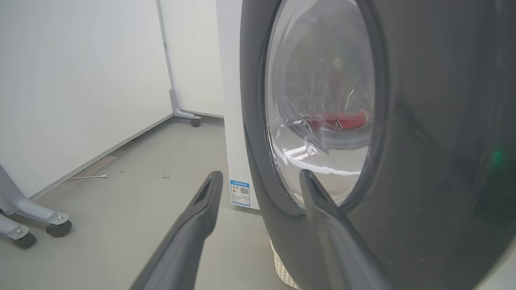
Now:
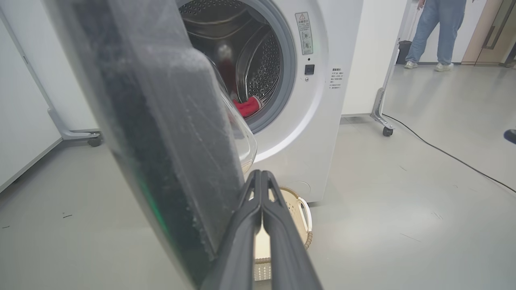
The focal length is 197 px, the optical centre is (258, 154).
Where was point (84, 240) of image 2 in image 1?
[175, 202]
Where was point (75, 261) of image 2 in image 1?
[164, 217]
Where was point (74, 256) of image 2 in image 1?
[165, 213]
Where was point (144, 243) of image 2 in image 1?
[219, 224]
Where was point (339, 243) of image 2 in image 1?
out of view
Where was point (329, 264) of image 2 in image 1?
out of view
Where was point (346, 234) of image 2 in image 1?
out of view
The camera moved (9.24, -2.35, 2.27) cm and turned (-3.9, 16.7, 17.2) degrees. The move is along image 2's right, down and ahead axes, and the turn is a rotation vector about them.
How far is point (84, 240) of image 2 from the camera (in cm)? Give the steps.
Match in image 1: (175, 202)
Lens distortion: too large to triangulate
Depth ≈ 49.6 cm
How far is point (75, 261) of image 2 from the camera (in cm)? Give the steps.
Match in image 1: (164, 217)
Lens distortion: too large to triangulate
Depth ≈ 45.4 cm
